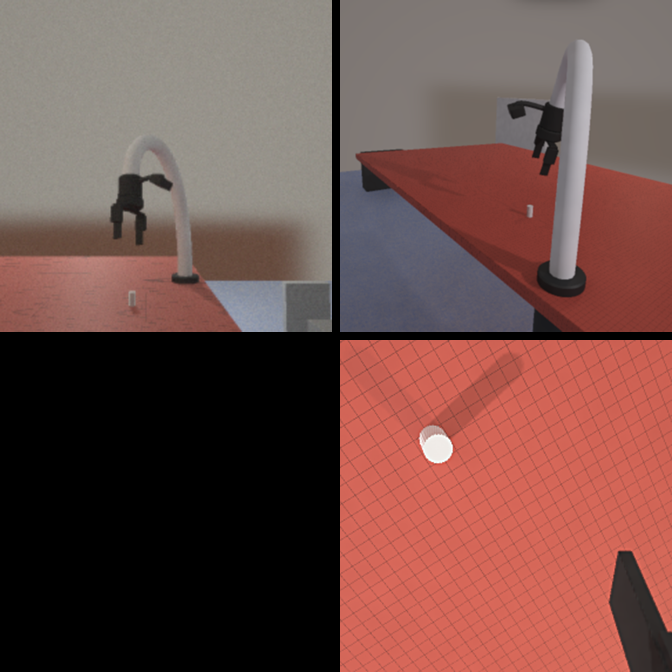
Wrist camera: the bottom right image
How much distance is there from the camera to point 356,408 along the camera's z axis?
0.889 ft

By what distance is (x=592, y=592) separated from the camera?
0.359 meters

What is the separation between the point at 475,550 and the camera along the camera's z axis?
12.67 inches

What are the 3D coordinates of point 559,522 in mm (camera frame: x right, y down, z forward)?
(38, 12, 331)

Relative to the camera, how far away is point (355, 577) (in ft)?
1.004

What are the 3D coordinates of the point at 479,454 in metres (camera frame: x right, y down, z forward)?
(-0.018, -0.034, 0.299)

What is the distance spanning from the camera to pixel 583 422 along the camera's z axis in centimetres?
31.1

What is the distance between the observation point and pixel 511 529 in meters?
0.324

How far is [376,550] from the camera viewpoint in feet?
0.996

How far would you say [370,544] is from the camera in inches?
11.86

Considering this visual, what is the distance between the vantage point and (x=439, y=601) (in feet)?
1.076
